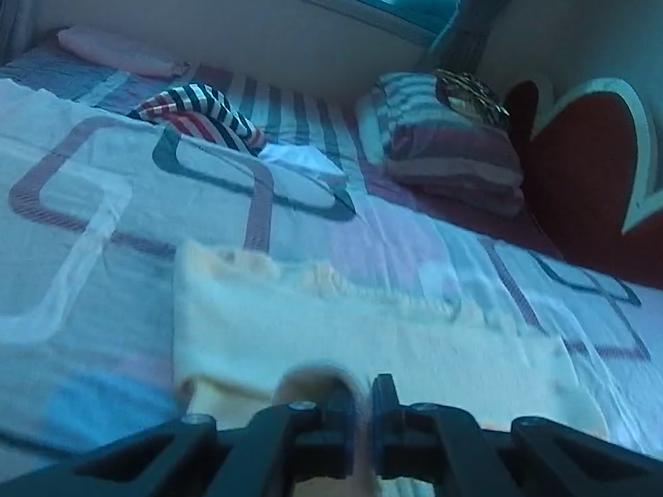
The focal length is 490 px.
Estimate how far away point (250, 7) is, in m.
1.765
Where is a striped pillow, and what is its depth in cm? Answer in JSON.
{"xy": [437, 151], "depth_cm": 152.1}
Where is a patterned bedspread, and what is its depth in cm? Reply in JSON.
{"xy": [18, 222], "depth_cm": 33.4}
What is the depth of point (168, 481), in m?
0.070
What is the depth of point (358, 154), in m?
1.614
